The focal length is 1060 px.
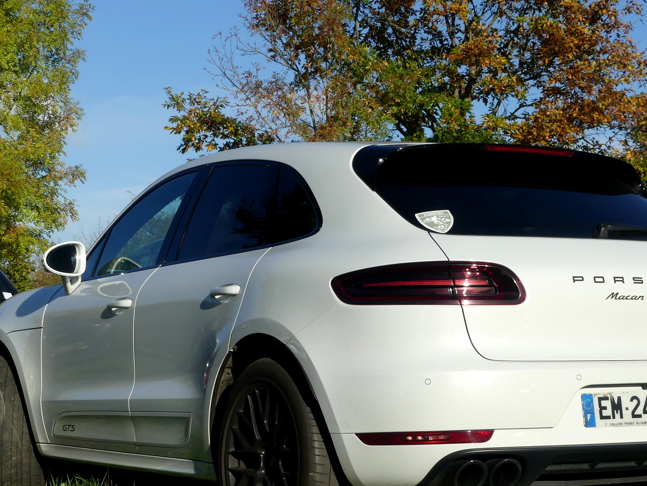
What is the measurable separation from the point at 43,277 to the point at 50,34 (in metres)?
16.0

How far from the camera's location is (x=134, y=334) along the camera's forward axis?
16.8 ft

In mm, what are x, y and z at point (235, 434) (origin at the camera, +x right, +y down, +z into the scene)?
(-360, 785, 4334)

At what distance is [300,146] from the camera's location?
4.69 m

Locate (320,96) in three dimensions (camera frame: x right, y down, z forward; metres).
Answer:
(-0.05, -3.16, 23.12)

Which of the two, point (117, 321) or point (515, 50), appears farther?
point (515, 50)

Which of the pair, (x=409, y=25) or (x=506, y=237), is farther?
(x=409, y=25)

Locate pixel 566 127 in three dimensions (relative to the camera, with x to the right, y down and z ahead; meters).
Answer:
(5.28, -2.49, 22.91)

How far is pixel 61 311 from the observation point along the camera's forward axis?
5.83m

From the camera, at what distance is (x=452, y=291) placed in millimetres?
3631

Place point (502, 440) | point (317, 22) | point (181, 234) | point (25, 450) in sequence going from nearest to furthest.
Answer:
point (502, 440)
point (181, 234)
point (25, 450)
point (317, 22)

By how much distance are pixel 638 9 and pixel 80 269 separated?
21761 millimetres

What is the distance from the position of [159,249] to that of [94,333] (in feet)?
1.94

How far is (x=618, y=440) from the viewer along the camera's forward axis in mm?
3710

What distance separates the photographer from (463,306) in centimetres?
363

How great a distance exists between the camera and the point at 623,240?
13.2ft

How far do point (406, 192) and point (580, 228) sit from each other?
27.1 inches

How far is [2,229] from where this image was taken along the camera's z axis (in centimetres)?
2708

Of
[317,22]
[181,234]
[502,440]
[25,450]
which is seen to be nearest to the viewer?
[502,440]

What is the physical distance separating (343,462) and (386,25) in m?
22.1

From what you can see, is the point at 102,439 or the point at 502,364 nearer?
the point at 502,364

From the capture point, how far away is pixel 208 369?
4.48 m

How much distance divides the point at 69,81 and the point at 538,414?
26050 mm
